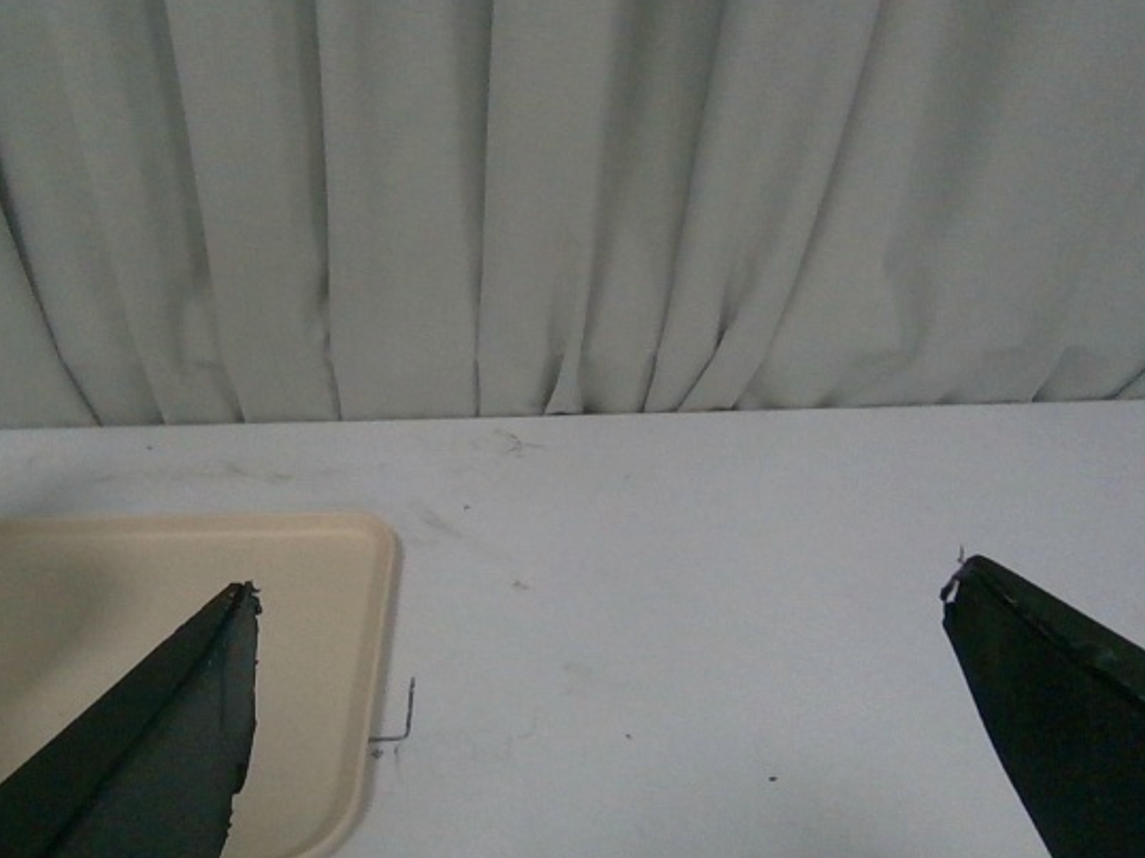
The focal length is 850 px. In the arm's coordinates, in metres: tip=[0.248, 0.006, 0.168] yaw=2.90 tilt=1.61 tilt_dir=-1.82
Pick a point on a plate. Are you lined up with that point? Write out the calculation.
Plate: pixel (299, 686)
Where the gripper would land if it went straight down: below the image
Error right in the image ≈ -0.110 m
Error up in the image ≈ 0.222 m
Image right, in the arm's axes = (cos(yaw), sin(yaw)) = (cos(2.90), sin(2.90)) = (-0.971, 0.239)
Image up, in the arm's axes = (-sin(yaw), cos(yaw)) = (-0.239, -0.971)
Move = error right × image right + error up × image up = -0.110 × (-0.971, 0.239) + 0.222 × (-0.239, -0.971) = (0.054, -0.242) m
New position = tip + move = (0.248, 0.006) + (0.054, -0.242) = (0.302, -0.236) m
Distance to move = √(0.054² + (-0.242)²) = 0.248 m
Lined up (within 0.02 m)? 0.248 ≥ 0.02, so no
